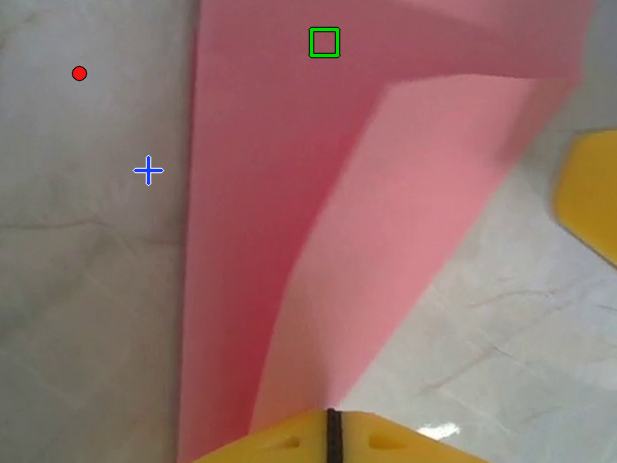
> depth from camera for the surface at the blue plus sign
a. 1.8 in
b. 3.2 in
b
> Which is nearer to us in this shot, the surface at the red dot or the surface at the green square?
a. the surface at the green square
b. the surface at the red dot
b
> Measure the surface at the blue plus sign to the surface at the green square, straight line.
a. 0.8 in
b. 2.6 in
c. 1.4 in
c
